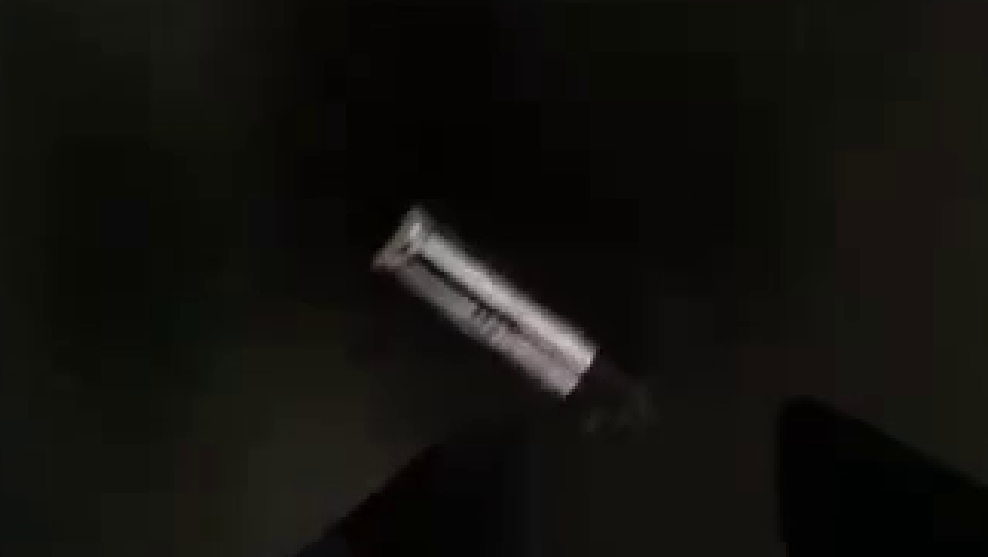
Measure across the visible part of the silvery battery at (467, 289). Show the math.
True size ≈ 3.3 cm
Opposite edges: (394, 236), (584, 374)
Apparent size = √((584 − 394)² + (374 − 236)²) = 235 px
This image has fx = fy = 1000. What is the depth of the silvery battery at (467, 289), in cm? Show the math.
Distance from the camera = focal length × true size ÷ apparent size = 1000 × 3.3 ÷ 235 = 14.0 cm
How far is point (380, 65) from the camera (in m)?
0.125
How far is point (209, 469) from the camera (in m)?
0.135
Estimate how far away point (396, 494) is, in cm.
7.9
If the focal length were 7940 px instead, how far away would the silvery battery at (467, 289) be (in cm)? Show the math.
Distance from the camera = focal length × true size ÷ apparent size = 7940 × 3.3 ÷ 235 = 111.5 cm
